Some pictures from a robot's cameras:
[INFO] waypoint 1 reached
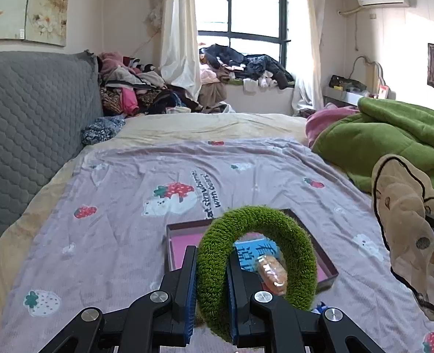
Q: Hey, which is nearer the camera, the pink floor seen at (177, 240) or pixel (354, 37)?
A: pink floor seen at (177, 240)
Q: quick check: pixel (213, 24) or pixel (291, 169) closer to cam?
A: pixel (291, 169)
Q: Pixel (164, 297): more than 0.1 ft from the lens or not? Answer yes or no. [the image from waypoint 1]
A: Yes.
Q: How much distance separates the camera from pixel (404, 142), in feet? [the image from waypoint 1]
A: 1.9
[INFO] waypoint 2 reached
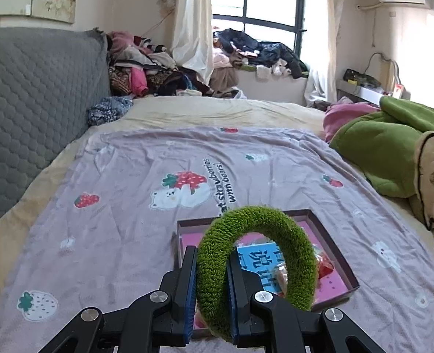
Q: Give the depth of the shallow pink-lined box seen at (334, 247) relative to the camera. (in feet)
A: 1.3
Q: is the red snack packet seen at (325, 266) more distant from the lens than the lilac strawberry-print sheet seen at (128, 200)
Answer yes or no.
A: No.
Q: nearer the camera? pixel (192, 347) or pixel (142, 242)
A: pixel (192, 347)
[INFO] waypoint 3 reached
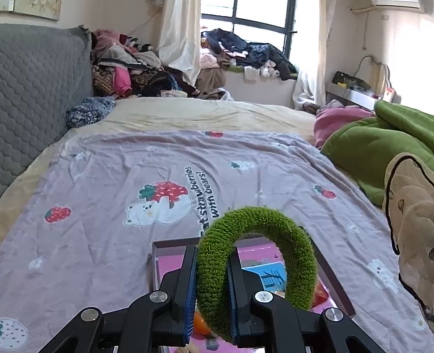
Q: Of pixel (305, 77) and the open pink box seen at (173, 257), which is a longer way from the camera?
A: pixel (305, 77)
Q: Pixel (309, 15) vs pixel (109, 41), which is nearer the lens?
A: pixel (109, 41)
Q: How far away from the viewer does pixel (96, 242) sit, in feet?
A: 1.2
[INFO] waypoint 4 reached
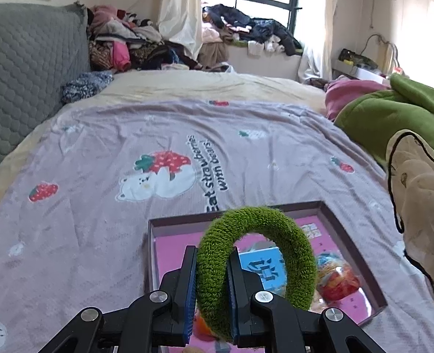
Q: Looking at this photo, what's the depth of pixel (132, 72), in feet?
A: 4.3
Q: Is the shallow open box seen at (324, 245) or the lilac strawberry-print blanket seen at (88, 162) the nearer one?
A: shallow open box
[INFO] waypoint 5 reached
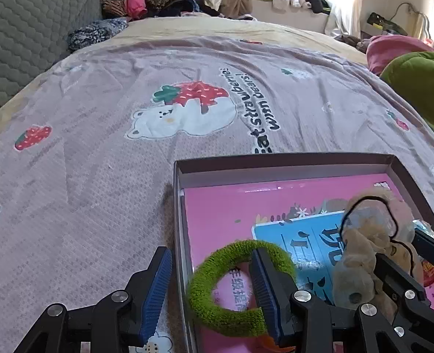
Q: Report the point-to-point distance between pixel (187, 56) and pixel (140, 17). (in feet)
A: 3.5
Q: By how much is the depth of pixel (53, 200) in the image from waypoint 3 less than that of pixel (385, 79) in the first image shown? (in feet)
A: 5.6
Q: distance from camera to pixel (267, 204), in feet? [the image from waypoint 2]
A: 1.8
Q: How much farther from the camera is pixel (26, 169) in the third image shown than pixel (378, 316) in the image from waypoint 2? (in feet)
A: 1.0
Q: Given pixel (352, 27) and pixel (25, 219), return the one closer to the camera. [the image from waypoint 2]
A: pixel (25, 219)
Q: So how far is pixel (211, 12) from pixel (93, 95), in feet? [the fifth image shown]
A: 5.9
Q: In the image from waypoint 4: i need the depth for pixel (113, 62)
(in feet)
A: 4.3
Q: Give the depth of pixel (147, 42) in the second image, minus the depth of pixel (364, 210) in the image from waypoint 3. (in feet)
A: 5.2
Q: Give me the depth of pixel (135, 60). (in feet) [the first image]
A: 7.4
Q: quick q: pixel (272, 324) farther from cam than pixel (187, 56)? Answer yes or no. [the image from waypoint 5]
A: No.
